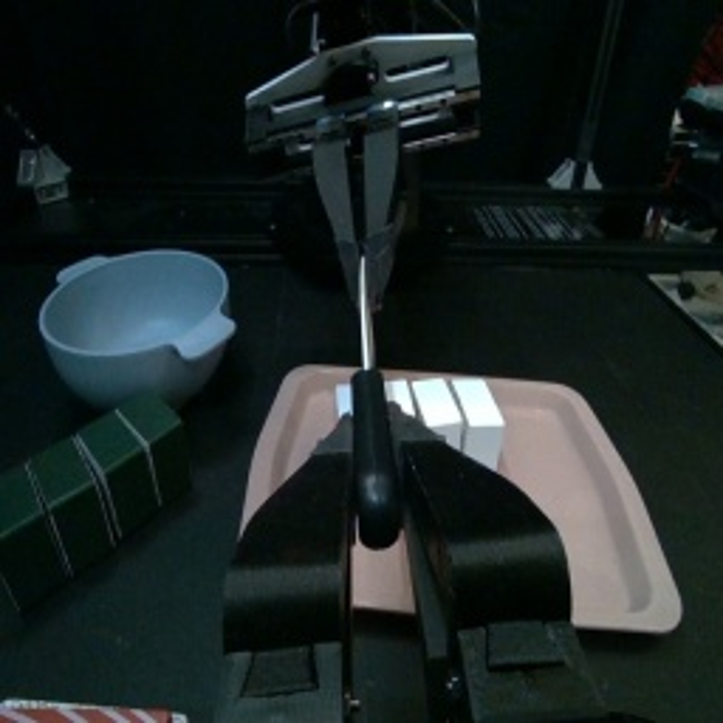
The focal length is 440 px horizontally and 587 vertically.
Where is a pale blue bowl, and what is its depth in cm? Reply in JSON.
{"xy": [128, 314], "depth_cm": 33.9}
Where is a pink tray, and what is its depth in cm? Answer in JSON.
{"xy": [605, 495], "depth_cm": 25.4}
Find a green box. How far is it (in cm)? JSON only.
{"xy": [86, 495], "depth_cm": 20.4}
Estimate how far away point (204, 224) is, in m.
0.55
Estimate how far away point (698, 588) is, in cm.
22.7
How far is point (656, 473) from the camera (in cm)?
28.0
